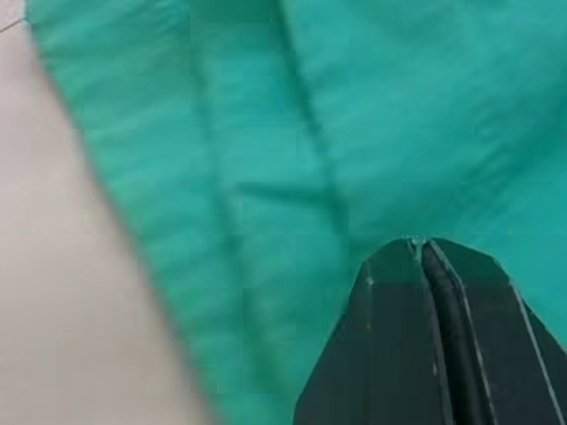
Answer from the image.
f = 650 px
The camera sees point x=167, y=301 at a depth of 11.7cm.
The image puts point x=334, y=250 at a depth of 10.7cm.
Point x=538, y=379 and point x=547, y=359 sit about 0.4cm from each other.
Point x=83, y=176 has a depth from the camera of 14.7cm.
Checking point x=538, y=379 against point x=453, y=154, the one with less depth is point x=538, y=379.
From the lens, point x=263, y=301 is about 10.8cm away.
In this image, the depth of point x=547, y=359 is roughly 6.5cm.
The 3D distance between point x=83, y=176 and point x=167, y=301 comes to 4.5cm.
